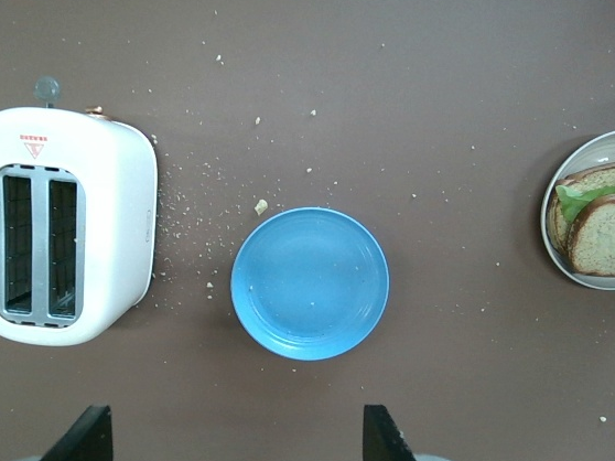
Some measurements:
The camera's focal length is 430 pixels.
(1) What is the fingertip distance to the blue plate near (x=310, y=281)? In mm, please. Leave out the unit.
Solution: 401
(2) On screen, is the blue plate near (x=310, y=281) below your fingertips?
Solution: no
